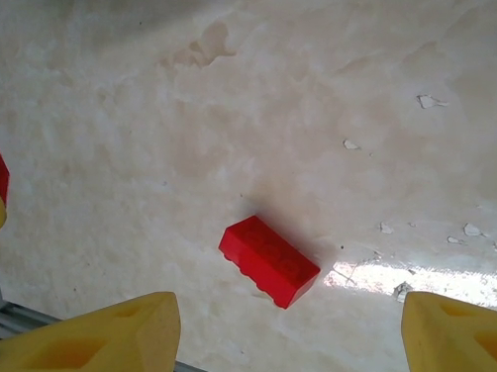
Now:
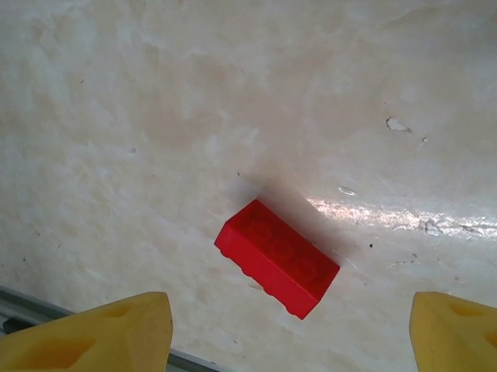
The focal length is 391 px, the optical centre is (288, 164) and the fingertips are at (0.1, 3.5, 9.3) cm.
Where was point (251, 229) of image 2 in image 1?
[248, 235]
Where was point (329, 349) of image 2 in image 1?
[318, 351]
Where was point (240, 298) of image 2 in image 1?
[245, 308]
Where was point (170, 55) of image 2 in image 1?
[193, 107]
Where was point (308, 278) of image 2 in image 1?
[291, 273]
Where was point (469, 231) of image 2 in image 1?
[413, 226]
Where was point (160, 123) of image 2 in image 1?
[185, 159]
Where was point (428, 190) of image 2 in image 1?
[378, 195]
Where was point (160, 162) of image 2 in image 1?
[184, 191]
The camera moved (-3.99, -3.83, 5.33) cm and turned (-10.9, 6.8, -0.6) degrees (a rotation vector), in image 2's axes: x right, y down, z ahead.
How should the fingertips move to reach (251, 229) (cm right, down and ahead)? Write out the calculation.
Match in image 1: (248, 235)
Lens distortion: small
Without the rotation = (248, 235) rotated by (10.9, -6.8, 0.6) degrees = (201, 160)
Shift in y = 160 - 229 = -69 px
Pixels from centre = 160 - 164 = -4 px
Depth = (focal length * move down - pixels from centre * move ahead) / shift = (391 * (-3.83) - (-4) * 5.33) / (-69) = (-1497.53 - (-21.32)) / (-69) = -1476.21 / (-69) = 21.4 cm
Right of the camera = (x - centre x) * depth / focal length = (251 - 288) * 21.4 / 391 = -2.0 cm
Down from the camera = (y - centre y) * depth / focal length = (229 - 164) * 21.4 / 391 = 3.6 cm
From the fingertips = (right, down, depth) - fingertips = (-2.0, 3.6, 21.4) - (0.1, 3.5, 9.3) = (-2.1, 0.1, 12.1) cm
Is that point where the fingertips would close? no
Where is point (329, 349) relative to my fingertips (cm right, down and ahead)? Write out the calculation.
Match in image 1: (318, 351)
Lens distortion: small
Without the rotation = (318, 351) rotated by (10.9, -6.8, 0.6) degrees = (269, 266)
Shift in y = 266 - 349 = -83 px
Pixels from centre = 266 - 164 = 102 px
Depth = (focal length * move down - pixels from centre * move ahead) / shift = (391 * (-3.83) - 102 * 5.33) / (-83) = (-1497.53 - 543.66) / (-83) = -2041.19 / (-83) = 24.6 cm
Right of the camera: about 2.6 cm
Down from the camera: about 11.8 cm
From the fingertips = (right, down, depth) - fingertips = (2.6, 11.8, 24.6) - (0.1, 3.5, 9.3) = (2.5, 8.3, 15.3) cm
Is that point where the fingertips would close? no
